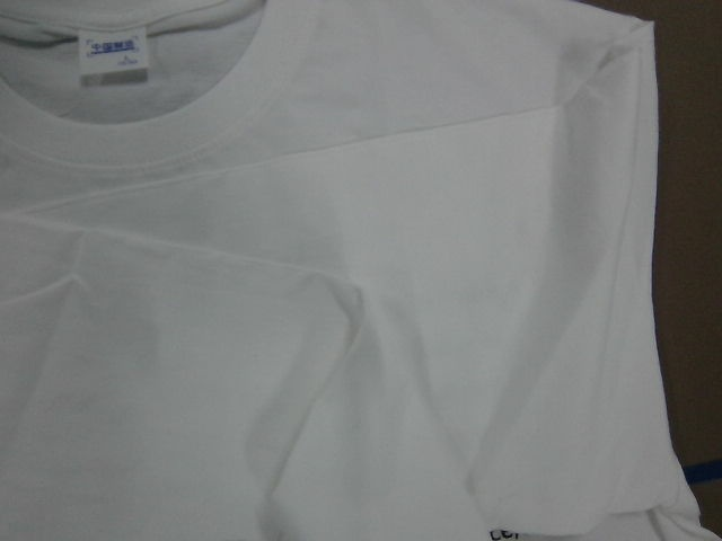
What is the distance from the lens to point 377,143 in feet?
0.853

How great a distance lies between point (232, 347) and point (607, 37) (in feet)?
0.843

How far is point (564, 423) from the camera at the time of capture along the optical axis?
25.5 cm

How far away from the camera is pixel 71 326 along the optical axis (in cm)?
23.2

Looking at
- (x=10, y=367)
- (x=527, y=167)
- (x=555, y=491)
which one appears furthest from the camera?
(x=527, y=167)

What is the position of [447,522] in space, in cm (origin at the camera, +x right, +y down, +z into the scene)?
(3.9, 11.7, 24.0)

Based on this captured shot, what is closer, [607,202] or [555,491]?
[555,491]

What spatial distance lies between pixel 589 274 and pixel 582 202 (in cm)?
3.8

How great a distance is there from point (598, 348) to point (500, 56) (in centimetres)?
15.9

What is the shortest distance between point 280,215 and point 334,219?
2.6 centimetres

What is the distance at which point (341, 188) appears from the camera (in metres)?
0.255

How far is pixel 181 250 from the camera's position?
242 mm

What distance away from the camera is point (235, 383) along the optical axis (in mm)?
239

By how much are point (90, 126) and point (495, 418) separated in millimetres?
237

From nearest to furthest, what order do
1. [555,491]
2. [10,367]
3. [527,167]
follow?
[10,367] < [555,491] < [527,167]

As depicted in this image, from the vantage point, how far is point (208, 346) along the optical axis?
0.239 meters

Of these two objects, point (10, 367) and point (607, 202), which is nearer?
point (10, 367)

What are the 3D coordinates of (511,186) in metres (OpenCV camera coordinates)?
(0.077, -0.042, 0.268)

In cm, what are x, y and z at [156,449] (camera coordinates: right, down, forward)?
(-9.1, 8.0, 23.1)

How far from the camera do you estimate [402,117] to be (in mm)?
264

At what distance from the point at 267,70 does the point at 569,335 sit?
0.199 meters

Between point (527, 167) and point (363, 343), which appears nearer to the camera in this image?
point (363, 343)

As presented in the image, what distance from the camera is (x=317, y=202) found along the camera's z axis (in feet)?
0.830
